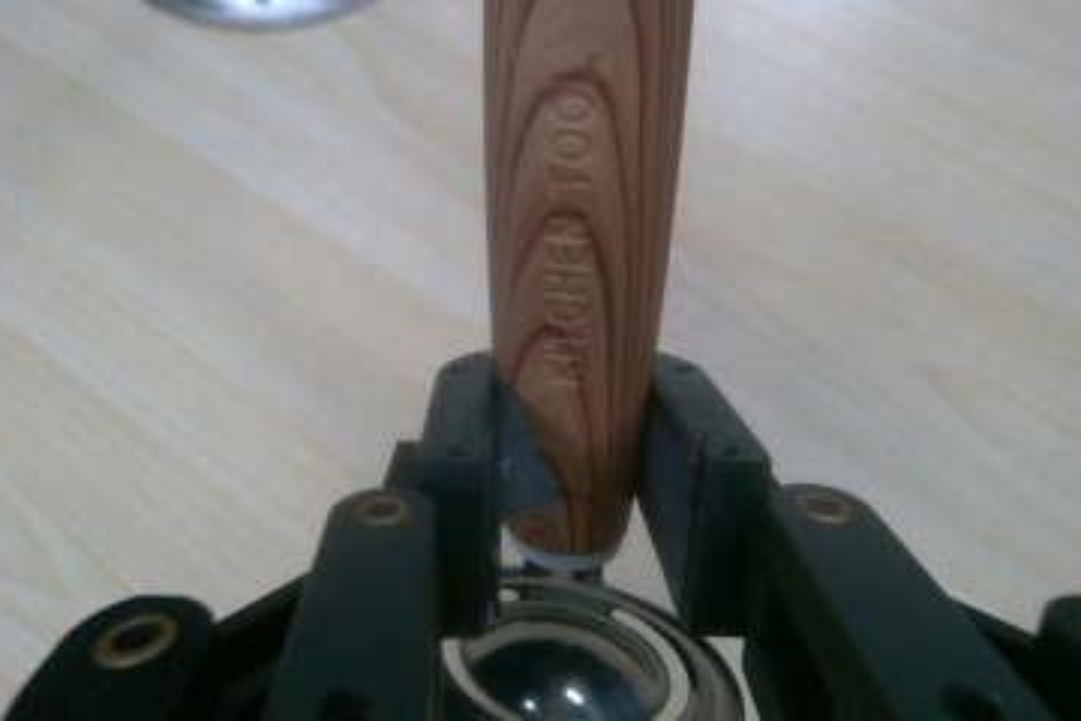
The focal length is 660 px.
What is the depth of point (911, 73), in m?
0.221
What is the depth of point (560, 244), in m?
0.081
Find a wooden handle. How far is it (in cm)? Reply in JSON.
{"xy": [584, 55], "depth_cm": 7.2}
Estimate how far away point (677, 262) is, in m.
0.210
